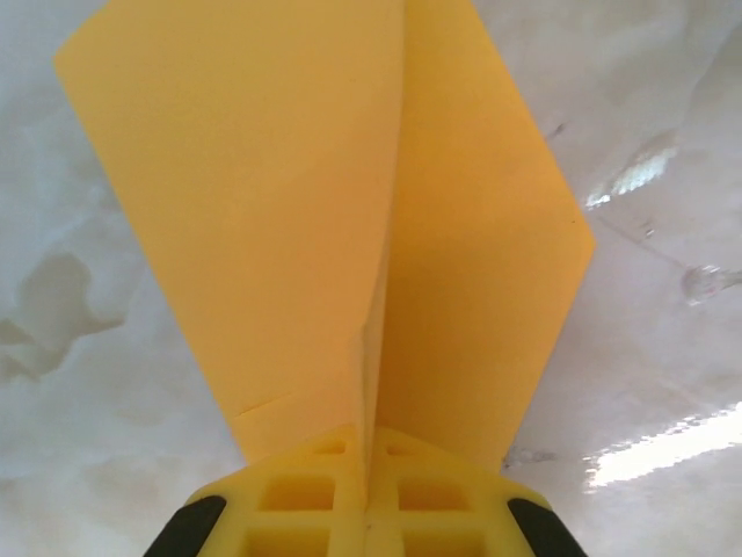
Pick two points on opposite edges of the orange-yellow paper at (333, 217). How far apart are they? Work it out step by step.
Actual size ~ 9.7 cm
Edge pixels: (168, 298), (530, 122)
Apparent size = sqrt((530 - 168)**2 + (298 - 122)**2) = 403 px
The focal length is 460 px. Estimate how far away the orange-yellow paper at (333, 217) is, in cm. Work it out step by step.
Depth = focal length * actual size / apparent size = 460 * 9.7 / 403 = 11.1 cm
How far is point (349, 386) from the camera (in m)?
0.11
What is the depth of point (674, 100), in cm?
8.9
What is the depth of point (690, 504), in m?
0.10
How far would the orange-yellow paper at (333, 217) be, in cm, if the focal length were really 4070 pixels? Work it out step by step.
Depth = focal length * actual size / apparent size = 4070 * 9.7 / 403 = 98.0 cm
